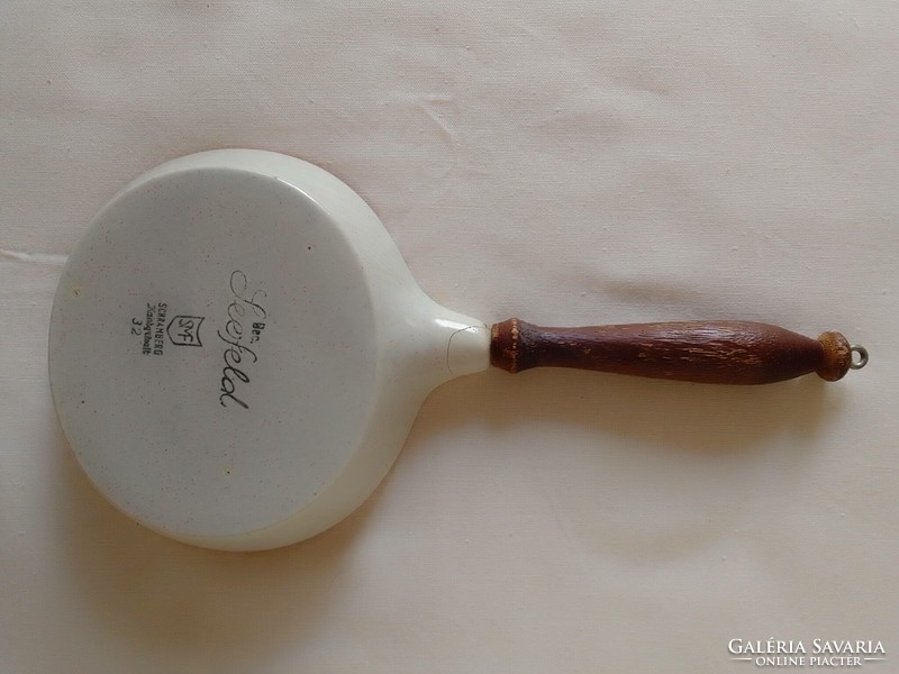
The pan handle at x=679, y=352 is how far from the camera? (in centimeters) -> 44.6
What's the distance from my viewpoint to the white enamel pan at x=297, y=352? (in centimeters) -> 44.7
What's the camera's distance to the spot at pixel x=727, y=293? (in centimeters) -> 47.4
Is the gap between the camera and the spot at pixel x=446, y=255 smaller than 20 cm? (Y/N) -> N
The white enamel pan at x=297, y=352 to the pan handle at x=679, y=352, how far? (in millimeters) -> 154
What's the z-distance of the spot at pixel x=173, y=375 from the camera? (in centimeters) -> 45.0
